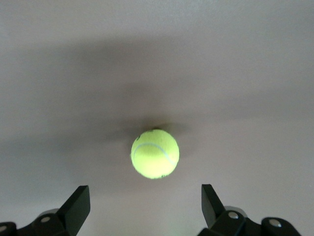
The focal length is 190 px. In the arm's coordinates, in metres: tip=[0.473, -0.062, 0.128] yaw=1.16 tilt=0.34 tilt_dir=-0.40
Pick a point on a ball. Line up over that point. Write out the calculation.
Ball: at (155, 154)
Spot straight below the gripper: (149, 118)
Offset right in the picture ≈ 0.008 m
Offset up in the picture ≈ -0.026 m
Picture right, in the arm's axes = (cos(yaw), sin(yaw)) = (cos(1.16), sin(1.16)) = (0.399, 0.917)
Picture up, in the arm's axes = (-sin(yaw), cos(yaw)) = (-0.917, 0.399)
Move = offset right × picture right + offset up × picture up = 0.008 × (0.399, 0.917) + (-0.026) × (-0.917, 0.399) = (0.027, -0.003) m
Target = tip + move = (0.473, -0.062) + (0.027, -0.003) = (0.500, -0.065) m
Length of the move = √(0.027² + (-0.003)²) = 0.027 m
Lined up to begin with (within 0.02 m)? 0.027 ≥ 0.02, so no
